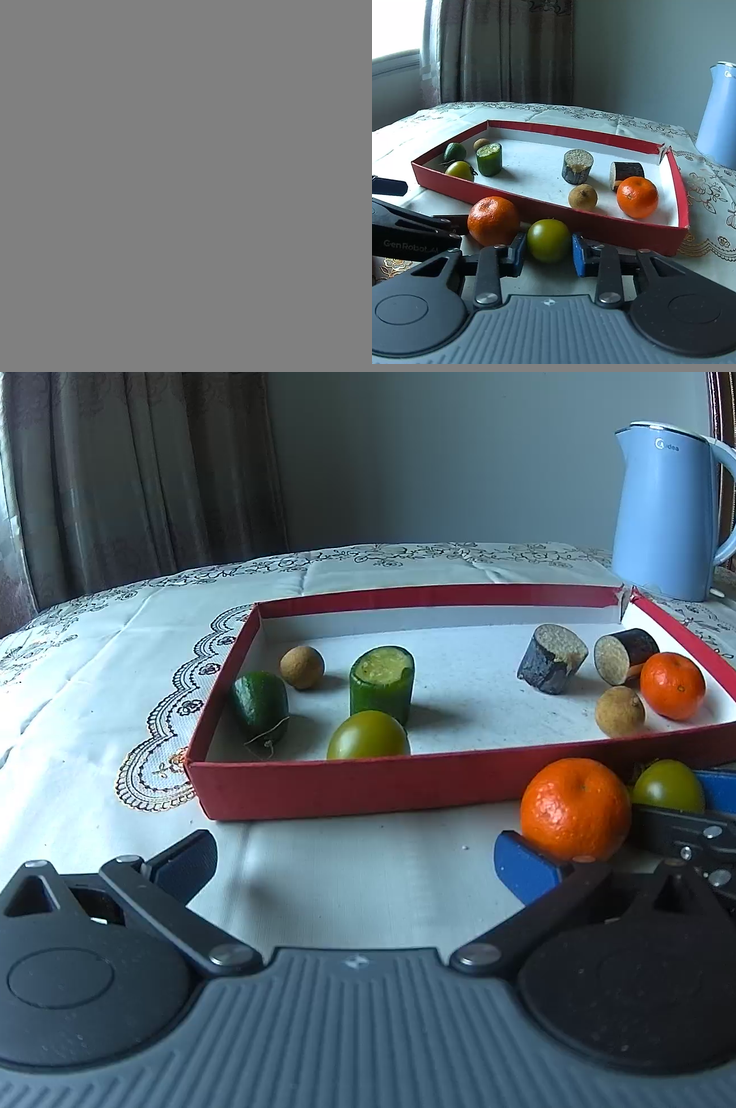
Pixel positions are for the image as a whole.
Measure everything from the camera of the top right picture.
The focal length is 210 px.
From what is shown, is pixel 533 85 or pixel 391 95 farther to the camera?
pixel 533 85

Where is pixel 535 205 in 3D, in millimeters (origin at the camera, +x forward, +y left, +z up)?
(171, 15, -20)

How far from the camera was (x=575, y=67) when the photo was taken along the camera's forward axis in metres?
1.22

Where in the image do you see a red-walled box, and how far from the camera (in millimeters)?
(609, 227), 158 millimeters

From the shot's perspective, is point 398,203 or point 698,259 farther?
point 398,203

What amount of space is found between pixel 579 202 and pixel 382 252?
165 millimetres

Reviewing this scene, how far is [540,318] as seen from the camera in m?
0.05

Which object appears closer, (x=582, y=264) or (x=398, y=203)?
(x=582, y=264)

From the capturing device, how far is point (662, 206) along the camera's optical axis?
21.9 centimetres

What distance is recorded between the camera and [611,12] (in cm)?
89.9

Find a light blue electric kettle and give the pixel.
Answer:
(733,117)

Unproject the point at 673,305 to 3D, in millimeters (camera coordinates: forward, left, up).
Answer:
(47, -36, -36)

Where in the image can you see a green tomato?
(548, 240)

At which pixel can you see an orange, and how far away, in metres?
(637, 197), 0.189 metres

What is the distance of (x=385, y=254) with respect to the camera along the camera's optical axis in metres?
0.08

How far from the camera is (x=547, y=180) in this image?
0.26 metres

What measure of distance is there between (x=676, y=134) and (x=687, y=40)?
2.409ft

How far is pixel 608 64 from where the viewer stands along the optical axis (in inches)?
42.27

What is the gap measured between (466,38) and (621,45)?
829 mm

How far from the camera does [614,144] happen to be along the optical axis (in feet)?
1.04

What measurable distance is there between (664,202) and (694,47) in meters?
1.04
